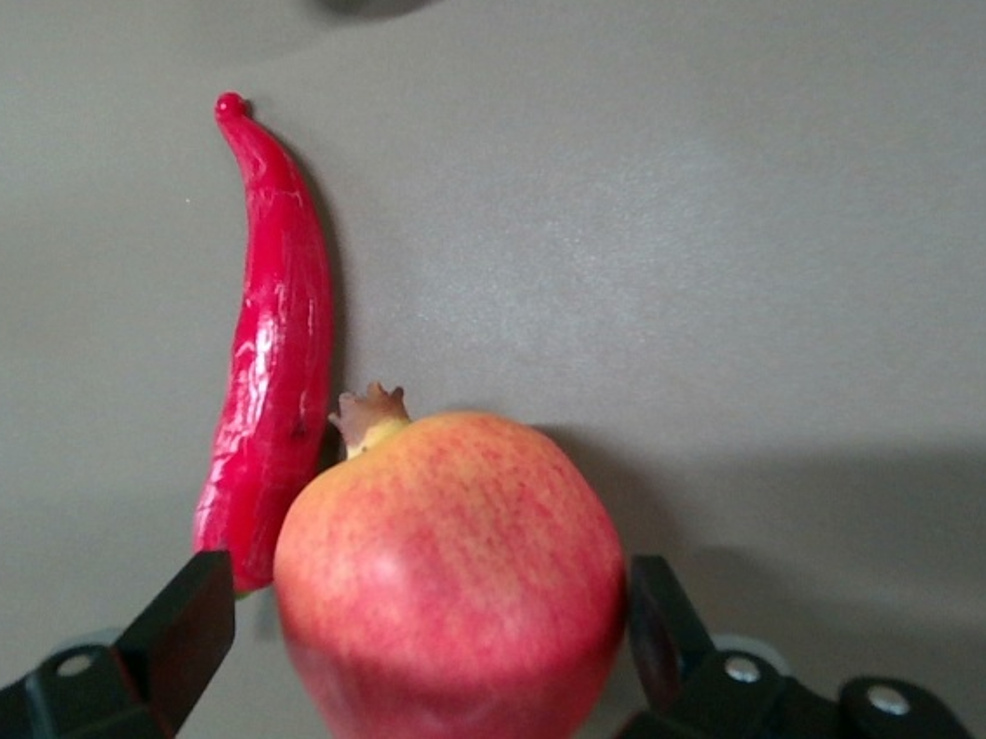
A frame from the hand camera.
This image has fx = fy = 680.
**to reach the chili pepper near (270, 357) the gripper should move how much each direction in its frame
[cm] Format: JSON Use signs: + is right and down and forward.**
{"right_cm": -5.0, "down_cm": -4.6, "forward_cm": 3.6}

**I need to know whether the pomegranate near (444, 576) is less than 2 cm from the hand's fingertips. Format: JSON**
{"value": false}

